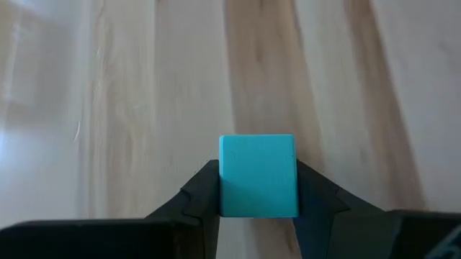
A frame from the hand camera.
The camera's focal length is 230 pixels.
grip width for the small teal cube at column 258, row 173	2.8 centimetres
